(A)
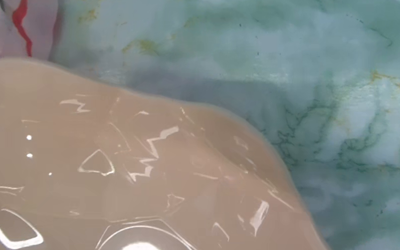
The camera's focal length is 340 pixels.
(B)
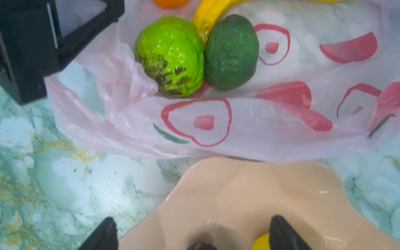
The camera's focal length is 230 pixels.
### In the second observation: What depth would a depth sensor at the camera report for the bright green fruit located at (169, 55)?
Roughly 0.186 m from the viewpoint.

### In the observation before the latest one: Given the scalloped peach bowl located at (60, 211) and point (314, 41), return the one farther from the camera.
The scalloped peach bowl located at (60, 211), it's more distant.

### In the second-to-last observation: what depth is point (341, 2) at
The depth is 0.157 m.

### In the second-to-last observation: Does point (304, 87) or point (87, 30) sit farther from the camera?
The more distant is point (87, 30).

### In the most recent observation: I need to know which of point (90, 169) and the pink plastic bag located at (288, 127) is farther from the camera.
Point (90, 169) is further away.

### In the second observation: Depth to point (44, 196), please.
That's 0.258 m.

